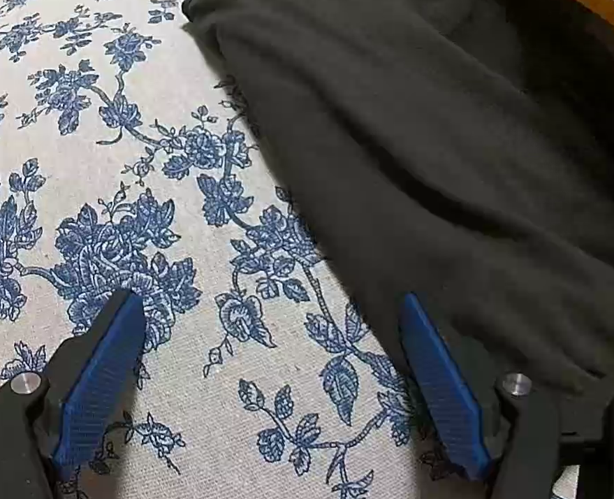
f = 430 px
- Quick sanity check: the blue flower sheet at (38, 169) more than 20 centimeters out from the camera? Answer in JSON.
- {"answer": false}
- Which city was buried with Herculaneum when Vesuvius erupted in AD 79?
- Pompeii was buried in the same eruption.
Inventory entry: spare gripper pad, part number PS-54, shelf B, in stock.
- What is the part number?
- The part number is PS-54.
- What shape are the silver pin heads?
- Round
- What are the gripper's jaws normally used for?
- They are used to grasp and hold objects.
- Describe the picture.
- A gripper with two blue-padded fingers is over a pale cloth with a blue floral print, with a dark grey fabric lying on the right.
